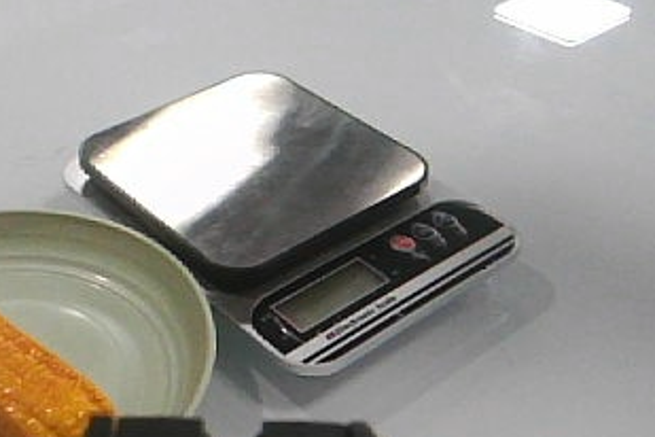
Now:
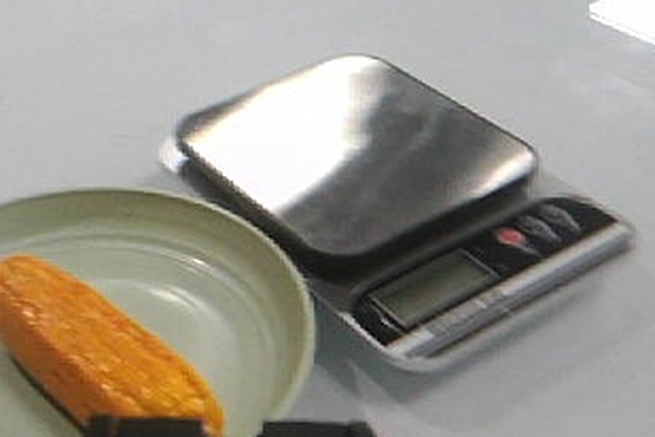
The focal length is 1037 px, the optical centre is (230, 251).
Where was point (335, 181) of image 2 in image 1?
[237, 196]
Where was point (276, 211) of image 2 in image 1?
[178, 227]
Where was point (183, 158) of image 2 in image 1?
[87, 177]
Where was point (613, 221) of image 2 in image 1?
[499, 225]
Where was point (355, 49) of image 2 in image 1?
[259, 65]
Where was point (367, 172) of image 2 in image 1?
[268, 187]
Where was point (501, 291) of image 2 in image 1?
[394, 296]
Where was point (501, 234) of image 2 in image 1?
[394, 241]
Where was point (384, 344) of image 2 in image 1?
[282, 352]
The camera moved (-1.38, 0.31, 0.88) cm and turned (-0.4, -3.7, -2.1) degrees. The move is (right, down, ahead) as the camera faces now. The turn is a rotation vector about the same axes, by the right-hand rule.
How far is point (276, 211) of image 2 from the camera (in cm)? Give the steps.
Match in image 1: (178, 227)
Lens distortion: small
Without the rotation = (178, 227) rotated by (0.4, 3.7, 2.1) degrees = (246, 219)
Parallax in x = 246 - 276 = -30 px
Pixels from centre = 246 - 230 = 16 px
Depth = (focal length * move right - pixels from centre * move ahead) / parallax = (1037 * (-1.38) - 16 * 0.88) / (-30) = (-1431.06 - 14.08) / (-30) = -1445.14 / (-30) = 48.2 cm
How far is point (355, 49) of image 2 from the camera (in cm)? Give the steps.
Match in image 1: (259, 65)
Lens distortion: small
Without the rotation = (259, 65) rotated by (0.4, 3.7, 2.1) degrees = (333, 59)
Parallax in x = 333 - 355 = -22 px
Pixels from centre = 333 - 230 = 103 px
Depth = (focal length * move right - pixels from centre * move ahead) / parallax = (1037 * (-1.38) - 103 * 0.88) / (-22) = (-1431.06 - 90.64) / (-22) = -1521.7 / (-22) = 69.2 cm
